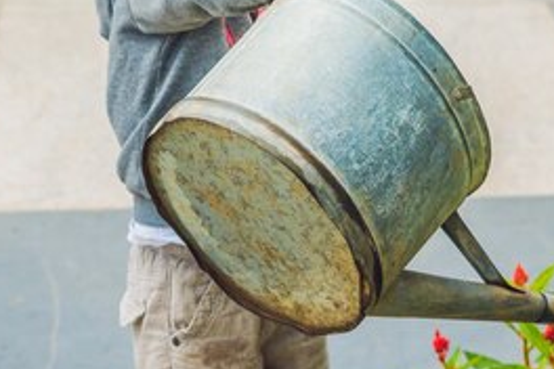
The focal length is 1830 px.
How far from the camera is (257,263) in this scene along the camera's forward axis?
78.7 inches

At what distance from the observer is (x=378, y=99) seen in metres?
1.86

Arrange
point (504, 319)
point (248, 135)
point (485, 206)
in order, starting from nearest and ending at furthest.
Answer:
point (248, 135) < point (504, 319) < point (485, 206)

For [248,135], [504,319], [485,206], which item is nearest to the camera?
[248,135]

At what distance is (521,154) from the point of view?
444 cm

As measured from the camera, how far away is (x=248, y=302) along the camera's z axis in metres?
2.07

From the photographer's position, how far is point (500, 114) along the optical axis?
184 inches

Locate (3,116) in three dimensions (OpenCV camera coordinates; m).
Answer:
(-0.71, -0.18, 4.69)

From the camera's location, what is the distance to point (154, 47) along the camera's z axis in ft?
7.54

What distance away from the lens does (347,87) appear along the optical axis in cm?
185

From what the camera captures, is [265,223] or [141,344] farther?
[141,344]

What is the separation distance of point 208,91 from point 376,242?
0.23m

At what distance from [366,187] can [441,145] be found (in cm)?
11

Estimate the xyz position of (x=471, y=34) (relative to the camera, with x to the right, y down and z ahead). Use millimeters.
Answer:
(554, -428, 5215)

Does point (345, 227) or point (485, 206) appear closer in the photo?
point (345, 227)

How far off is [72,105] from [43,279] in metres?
1.01

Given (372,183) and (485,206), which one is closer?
(372,183)

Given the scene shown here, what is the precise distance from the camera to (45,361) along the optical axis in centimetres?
349

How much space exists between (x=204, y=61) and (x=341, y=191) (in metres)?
0.53

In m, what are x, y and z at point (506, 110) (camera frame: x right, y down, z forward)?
(0.59, -0.19, 4.70)

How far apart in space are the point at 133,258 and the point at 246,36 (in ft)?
2.00

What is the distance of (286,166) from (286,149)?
18 mm

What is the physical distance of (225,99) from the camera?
1864mm
